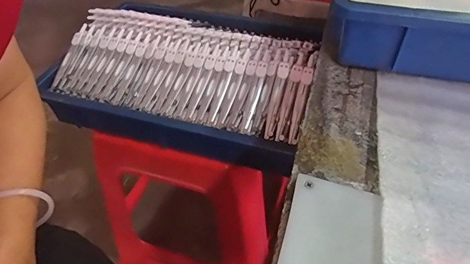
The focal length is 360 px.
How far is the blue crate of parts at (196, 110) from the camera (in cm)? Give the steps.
Edge pixels: (41, 75), (298, 135)
True size ≈ 41.5 cm
Apparent size = √((298 − 41)² + (135 − 75)²) = 264 px
Distance from the camera = focal length × true size / apparent size = 360 × 41.5 / 264 = 56.6 cm
